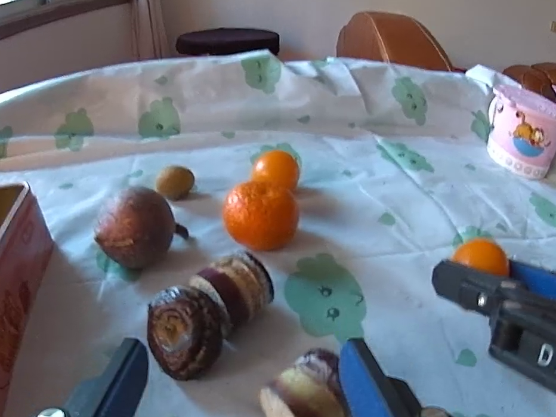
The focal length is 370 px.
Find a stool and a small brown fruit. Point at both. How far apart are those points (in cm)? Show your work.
Stool: pixel (222, 39), depth: about 176.3 cm
Small brown fruit: pixel (176, 182), depth: about 26.0 cm
Difference across the image: about 112.2 cm
Depth difference = 176.3 - 26.0 = 150.3 cm
Total distance = sqrt(difference across the image^2 + depth difference^2) = sqrt(112.2^2 + 150.3^2) = 187.6 cm
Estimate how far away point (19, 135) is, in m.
0.328
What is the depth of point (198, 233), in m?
0.239
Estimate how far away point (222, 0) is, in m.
1.994
